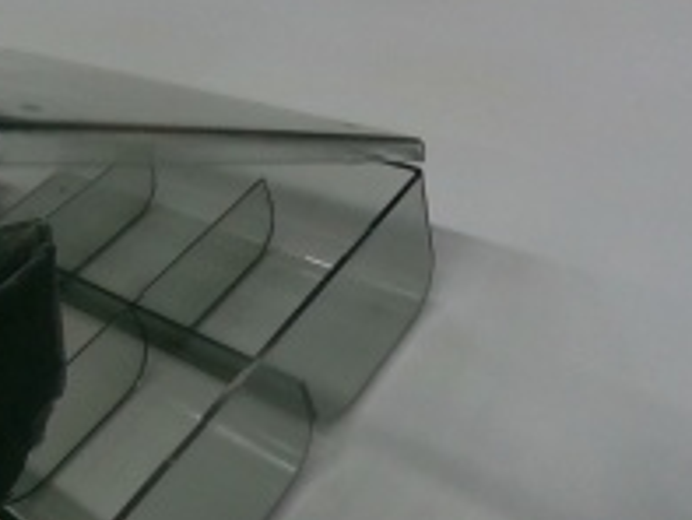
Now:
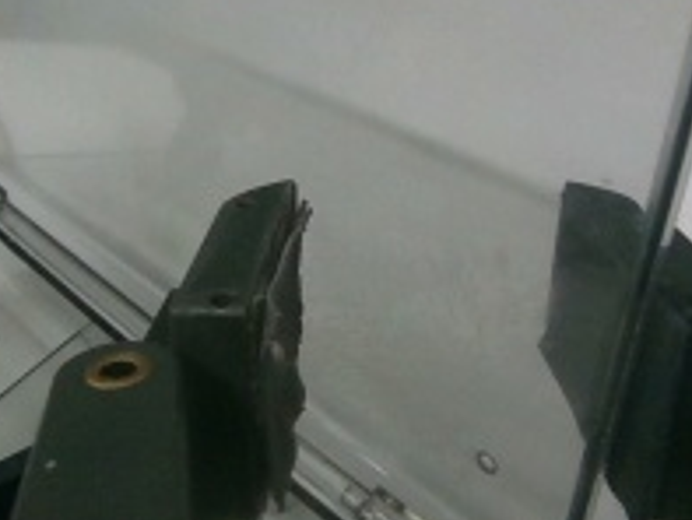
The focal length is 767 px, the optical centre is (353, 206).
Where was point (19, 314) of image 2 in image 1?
[75, 181]
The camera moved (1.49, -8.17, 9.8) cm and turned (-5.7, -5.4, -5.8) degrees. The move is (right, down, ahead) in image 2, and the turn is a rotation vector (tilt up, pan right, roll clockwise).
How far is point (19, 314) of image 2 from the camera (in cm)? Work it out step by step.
Match in image 1: (75, 181)
Lens distortion: small
With the camera's turn undone = (75, 181) rotated by (5.7, 5.4, 5.8) degrees = (160, 82)
Shift in y = 82 - 314 = -232 px
Pixels from centre = 82 - 206 = -124 px
Depth = (focal length · move down - pixels from centre · move ahead) / shift = (767 · (-8.17) - (-124) · 9.8) / (-232) = (-6266.39 - (-1215.2)) / (-232) = -5051.19 / (-232) = 21.8 cm
